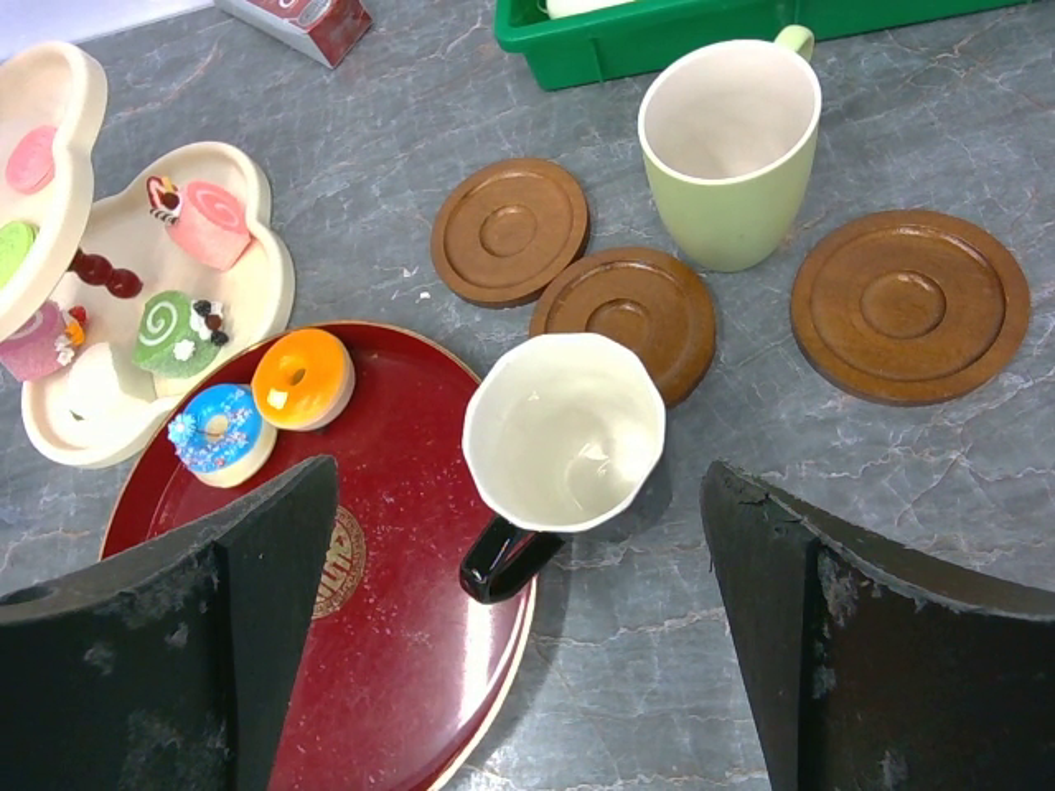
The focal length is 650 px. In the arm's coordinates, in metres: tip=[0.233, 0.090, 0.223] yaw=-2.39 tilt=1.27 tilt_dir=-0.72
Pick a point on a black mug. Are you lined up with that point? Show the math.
Black mug: pixel (562, 432)
Spot straight below the gripper: (647, 571)
Error right in the picture ~ -0.016 m
Error up in the picture ~ 0.045 m
Picture right, in the arm's axes = (cos(yaw), sin(yaw)) = (cos(-2.39), sin(-2.39)) = (-0.731, -0.683)
Picture up, in the arm's axes = (-sin(yaw), cos(yaw)) = (0.683, -0.731)
Move = error right * picture right + error up * picture up = -0.016 * (-0.731, -0.683) + 0.045 * (0.683, -0.731) = (0.042, -0.022) m
Goal = tip + move = (0.233, 0.090) + (0.042, -0.022) = (0.275, 0.068) m
Length of the move = sqrt(0.042**2 + (-0.022)**2) = 0.047 m
Lined up (within 0.02 m)? 0.047 >= 0.02, so no
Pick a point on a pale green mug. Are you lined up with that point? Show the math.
Pale green mug: pixel (726, 140)
Spot straight below the gripper: (647, 571)
Error right in the picture ~ 0.069 m
Error up in the picture ~ 0.220 m
Picture right, in the arm's axes = (cos(yaw), sin(yaw)) = (cos(-2.39), sin(-2.39)) = (-0.731, -0.683)
Picture up, in the arm's axes = (-sin(yaw), cos(yaw)) = (0.683, -0.731)
Move = error right * picture right + error up * picture up = 0.069 * (-0.731, -0.683) + 0.220 * (0.683, -0.731) = (0.100, -0.208) m
Goal = tip + move = (0.233, 0.090) + (0.100, -0.208) = (0.333, -0.118) m
Length of the move = sqrt(0.100**2 + (-0.208)**2) = 0.231 m
Lined up (within 0.02 m)? 0.231 >= 0.02, so no
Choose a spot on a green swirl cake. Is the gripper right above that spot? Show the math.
Green swirl cake: pixel (164, 322)
Spot straight below the gripper: (647, 571)
Error right in the picture ~ -0.322 m
Error up in the picture ~ 0.182 m
Picture right, in the arm's axes = (cos(yaw), sin(yaw)) = (cos(-2.39), sin(-2.39)) = (-0.731, -0.683)
Picture up, in the arm's axes = (-sin(yaw), cos(yaw)) = (0.683, -0.731)
Move = error right * picture right + error up * picture up = -0.322 * (-0.731, -0.683) + 0.182 * (0.683, -0.731) = (0.360, 0.087) m
Goal = tip + move = (0.233, 0.090) + (0.360, 0.087) = (0.593, 0.177) m
Length of the move = sqrt(0.360**2 + 0.087**2) = 0.370 m
Lined up (within 0.02 m)? 0.370 >= 0.02, so no
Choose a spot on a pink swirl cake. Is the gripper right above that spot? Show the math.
Pink swirl cake: pixel (211, 221)
Spot straight below the gripper: (647, 571)
Error right in the picture ~ -0.291 m
Error up in the picture ~ 0.257 m
Picture right, in the arm's axes = (cos(yaw), sin(yaw)) = (cos(-2.39), sin(-2.39)) = (-0.731, -0.683)
Picture up, in the arm's axes = (-sin(yaw), cos(yaw)) = (0.683, -0.731)
Move = error right * picture right + error up * picture up = -0.291 * (-0.731, -0.683) + 0.257 * (0.683, -0.731) = (0.388, 0.011) m
Goal = tip + move = (0.233, 0.090) + (0.388, 0.011) = (0.621, 0.101) m
Length of the move = sqrt(0.388**2 + 0.011**2) = 0.388 m
Lined up (within 0.02 m)? 0.388 >= 0.02, so no
